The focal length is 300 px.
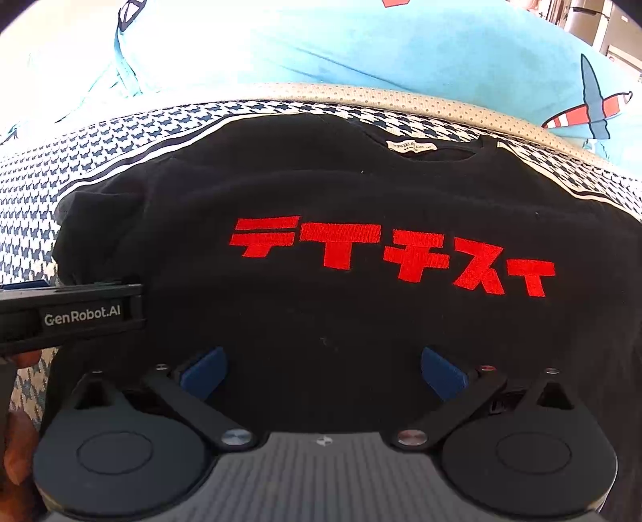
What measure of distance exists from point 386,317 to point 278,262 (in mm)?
65

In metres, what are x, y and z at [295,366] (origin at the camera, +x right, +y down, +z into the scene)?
(-0.014, 0.042, 0.139)

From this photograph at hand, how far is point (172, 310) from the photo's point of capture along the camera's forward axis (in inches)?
5.93

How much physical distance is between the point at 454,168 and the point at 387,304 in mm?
128

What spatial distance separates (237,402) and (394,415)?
2.92 inches

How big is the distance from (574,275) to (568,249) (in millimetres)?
21

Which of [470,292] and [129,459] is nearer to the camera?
[129,459]

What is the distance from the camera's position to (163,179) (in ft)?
0.638

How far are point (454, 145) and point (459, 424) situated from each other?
0.780 feet

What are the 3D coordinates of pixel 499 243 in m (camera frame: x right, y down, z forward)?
(0.116, -0.023, 0.173)

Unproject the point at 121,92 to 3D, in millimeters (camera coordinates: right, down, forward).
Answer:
(-276, -255, 278)

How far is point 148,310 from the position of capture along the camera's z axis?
0.150 m

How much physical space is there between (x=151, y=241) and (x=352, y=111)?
0.725ft

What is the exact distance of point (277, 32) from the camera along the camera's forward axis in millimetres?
242

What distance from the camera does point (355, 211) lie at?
18.0 cm

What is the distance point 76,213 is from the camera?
0.147 m

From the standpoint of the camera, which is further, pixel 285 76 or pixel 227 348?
pixel 285 76

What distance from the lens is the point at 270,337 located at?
0.146 meters

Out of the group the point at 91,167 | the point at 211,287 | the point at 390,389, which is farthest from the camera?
the point at 91,167

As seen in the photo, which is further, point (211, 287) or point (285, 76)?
point (285, 76)

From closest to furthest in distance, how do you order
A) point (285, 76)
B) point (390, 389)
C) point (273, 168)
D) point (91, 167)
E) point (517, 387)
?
point (517, 387), point (390, 389), point (273, 168), point (91, 167), point (285, 76)

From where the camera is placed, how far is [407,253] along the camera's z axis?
0.168m

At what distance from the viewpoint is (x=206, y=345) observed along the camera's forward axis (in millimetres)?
142
